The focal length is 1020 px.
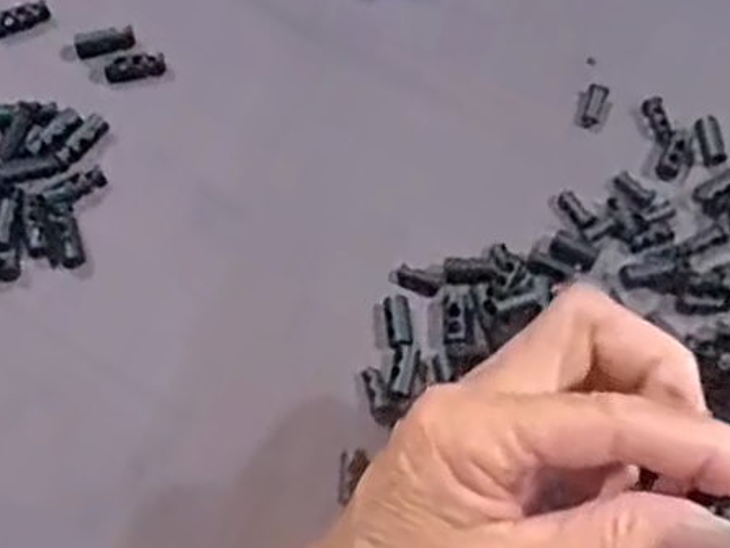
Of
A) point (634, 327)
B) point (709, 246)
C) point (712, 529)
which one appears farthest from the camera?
point (709, 246)

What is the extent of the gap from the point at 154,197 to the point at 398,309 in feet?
0.348

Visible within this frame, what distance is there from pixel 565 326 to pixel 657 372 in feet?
0.086

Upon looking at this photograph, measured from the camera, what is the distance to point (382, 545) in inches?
9.79

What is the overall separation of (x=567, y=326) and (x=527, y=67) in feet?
0.596

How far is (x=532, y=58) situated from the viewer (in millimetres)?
428

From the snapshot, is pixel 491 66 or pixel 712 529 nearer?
pixel 712 529

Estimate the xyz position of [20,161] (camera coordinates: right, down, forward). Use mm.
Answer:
(-132, -43, 389)

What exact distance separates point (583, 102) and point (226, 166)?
0.478ft

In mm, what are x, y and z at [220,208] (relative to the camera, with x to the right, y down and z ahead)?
(-56, -25, 396)

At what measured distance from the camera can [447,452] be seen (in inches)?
9.77

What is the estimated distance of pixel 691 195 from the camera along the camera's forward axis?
0.397 metres

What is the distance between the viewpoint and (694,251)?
38.7cm

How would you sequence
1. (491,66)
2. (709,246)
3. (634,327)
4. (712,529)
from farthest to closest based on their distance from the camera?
(491,66) > (709,246) > (634,327) > (712,529)

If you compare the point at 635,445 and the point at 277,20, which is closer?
the point at 635,445

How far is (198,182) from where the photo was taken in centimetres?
40.1

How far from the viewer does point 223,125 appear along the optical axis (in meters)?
0.411

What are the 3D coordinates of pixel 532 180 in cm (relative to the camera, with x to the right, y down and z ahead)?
(6.5, -3.6, 39.9)

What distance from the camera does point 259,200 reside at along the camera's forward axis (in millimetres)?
397

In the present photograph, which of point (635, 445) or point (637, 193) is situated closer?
point (635, 445)

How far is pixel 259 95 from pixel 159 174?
0.053 m

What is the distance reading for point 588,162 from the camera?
1.324ft
